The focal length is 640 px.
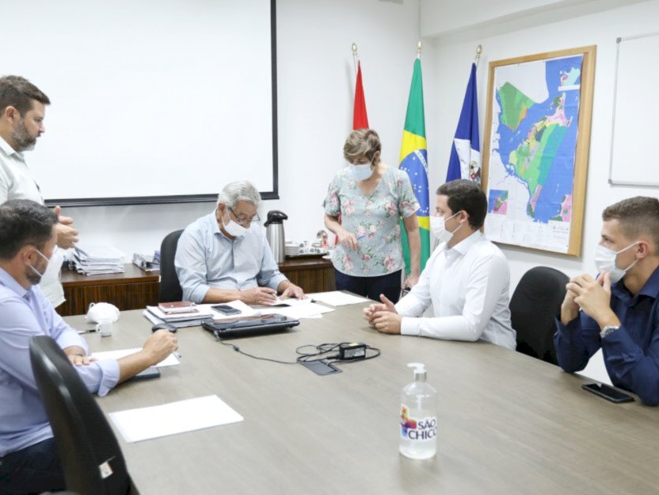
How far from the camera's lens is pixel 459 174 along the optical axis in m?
4.85

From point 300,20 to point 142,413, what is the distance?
3.67 m

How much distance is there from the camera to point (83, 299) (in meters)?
3.64

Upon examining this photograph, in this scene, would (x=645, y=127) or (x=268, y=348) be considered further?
(x=645, y=127)

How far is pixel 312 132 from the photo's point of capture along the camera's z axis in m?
4.88

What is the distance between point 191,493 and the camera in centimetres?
132

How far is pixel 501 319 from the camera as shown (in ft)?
8.47

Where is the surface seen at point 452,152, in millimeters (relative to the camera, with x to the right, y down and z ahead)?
(935, -719, 4867)

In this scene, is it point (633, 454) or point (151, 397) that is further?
point (151, 397)

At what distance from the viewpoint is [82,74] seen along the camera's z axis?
3968 mm

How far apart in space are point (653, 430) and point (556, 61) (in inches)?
122

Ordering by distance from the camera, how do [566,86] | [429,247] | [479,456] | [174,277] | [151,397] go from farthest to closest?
[429,247]
[566,86]
[174,277]
[151,397]
[479,456]

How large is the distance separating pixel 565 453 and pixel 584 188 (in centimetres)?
288

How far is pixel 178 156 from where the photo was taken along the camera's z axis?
4.32m

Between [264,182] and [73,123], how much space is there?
4.36 feet

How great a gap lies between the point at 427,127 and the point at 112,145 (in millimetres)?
2586

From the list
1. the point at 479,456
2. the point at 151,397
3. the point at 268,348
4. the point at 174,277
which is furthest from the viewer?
the point at 174,277

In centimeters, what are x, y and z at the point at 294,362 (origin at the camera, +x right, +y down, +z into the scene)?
(-12, 39, 220)

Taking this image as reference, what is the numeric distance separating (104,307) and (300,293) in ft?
3.18

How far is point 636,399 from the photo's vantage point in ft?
6.02

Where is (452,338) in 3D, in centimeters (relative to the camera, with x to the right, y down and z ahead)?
(47, 35, 247)

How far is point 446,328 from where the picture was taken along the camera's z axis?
2.46 m

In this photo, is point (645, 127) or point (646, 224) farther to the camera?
point (645, 127)
